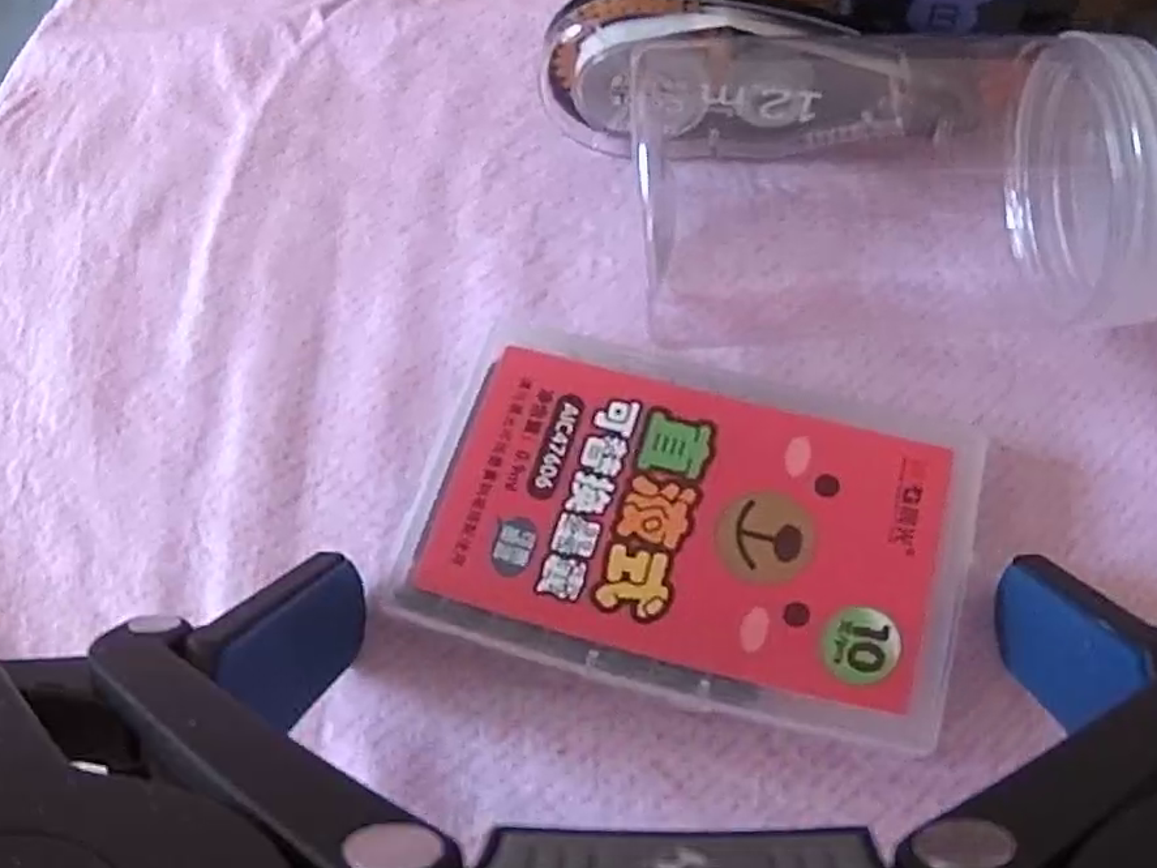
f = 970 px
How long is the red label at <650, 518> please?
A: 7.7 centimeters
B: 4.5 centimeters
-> A
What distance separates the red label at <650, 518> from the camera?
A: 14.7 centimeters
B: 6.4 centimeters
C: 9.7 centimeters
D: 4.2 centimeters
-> A
